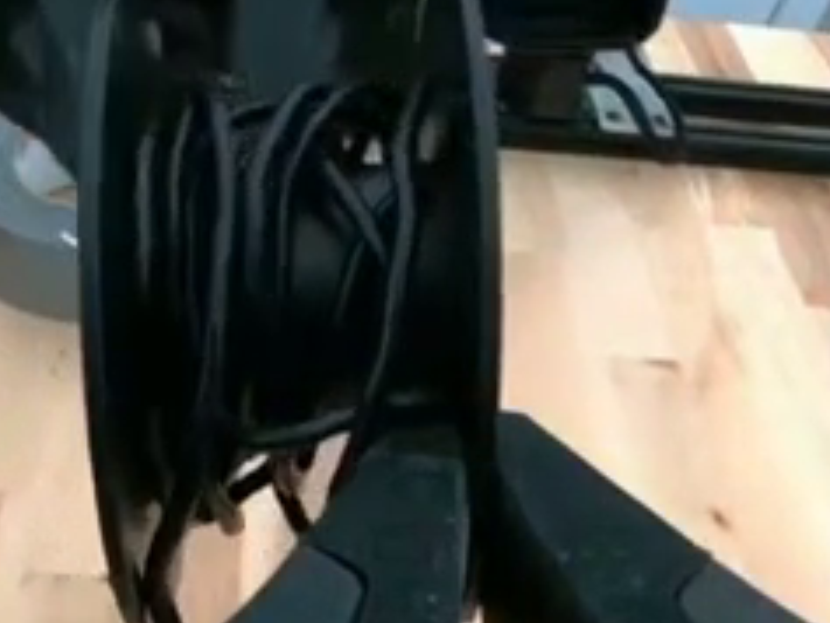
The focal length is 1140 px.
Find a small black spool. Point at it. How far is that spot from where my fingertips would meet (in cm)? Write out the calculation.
Where the fingertips would meet: pixel (472, 450), depth ≈ 10.9 cm
Small black spool: pixel (299, 316), depth ≈ 12.1 cm
Forward = object depth - fingertip depth = 12.1 - 10.9 = 1.2 cm
Right of the fingertips ≈ -1.7 cm
Down from the fingertips ≈ -1.2 cm
Total distance = √(forward² + right² + down²) = √(1.2² + (-1.7)² + (-1.2)²) = 2.4 cm
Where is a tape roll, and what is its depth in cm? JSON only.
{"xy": [19, 194], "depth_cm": 53.8}
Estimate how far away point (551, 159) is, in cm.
70.3
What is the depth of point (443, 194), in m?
0.114
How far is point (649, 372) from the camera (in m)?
0.578
